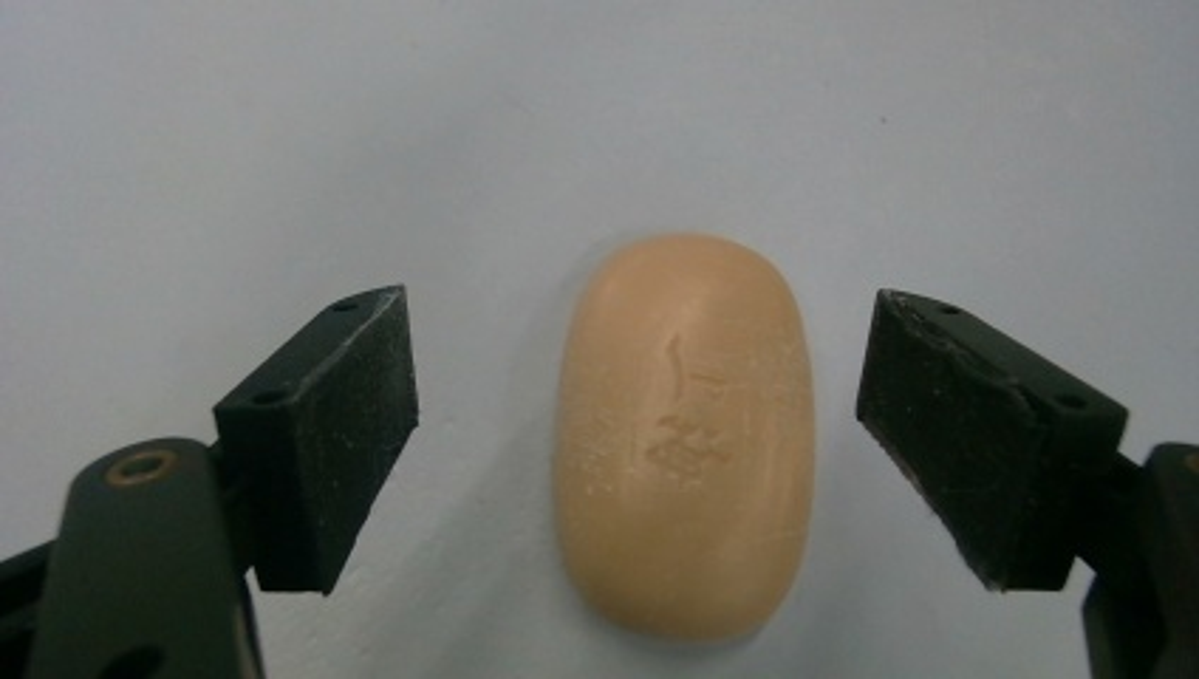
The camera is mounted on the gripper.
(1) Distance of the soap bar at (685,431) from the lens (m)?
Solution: 0.131 meters from the camera.
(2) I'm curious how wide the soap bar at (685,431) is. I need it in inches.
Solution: roughly 2.2 inches
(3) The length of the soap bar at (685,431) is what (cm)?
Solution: About 9.2 centimeters.
